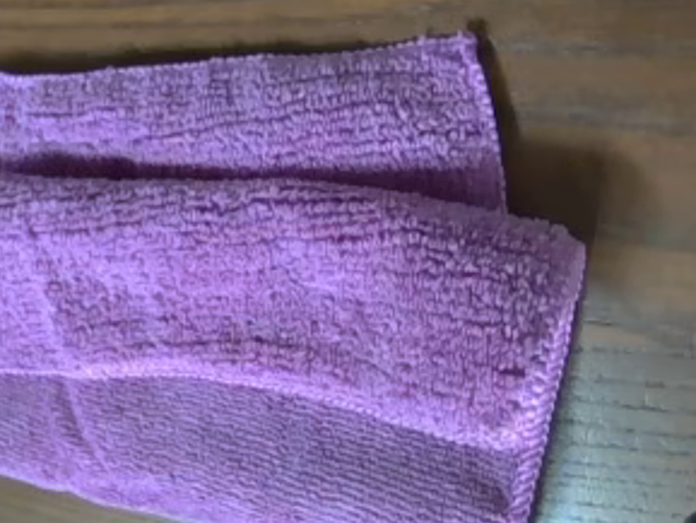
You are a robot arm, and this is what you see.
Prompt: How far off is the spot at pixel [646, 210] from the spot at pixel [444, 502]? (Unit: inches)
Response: About 3 in, straight-line.

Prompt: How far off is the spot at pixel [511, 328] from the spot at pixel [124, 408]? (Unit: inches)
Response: About 5 in, straight-line.

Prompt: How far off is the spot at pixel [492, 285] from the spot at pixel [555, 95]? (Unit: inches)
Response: About 2 in, straight-line.

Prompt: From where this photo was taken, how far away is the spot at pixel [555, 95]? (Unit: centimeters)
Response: Depth: 18 cm.

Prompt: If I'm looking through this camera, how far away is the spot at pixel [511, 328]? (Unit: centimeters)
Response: I'd estimate 16 cm.

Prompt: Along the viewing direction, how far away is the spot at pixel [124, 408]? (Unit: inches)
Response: Somewhere near 9 in.

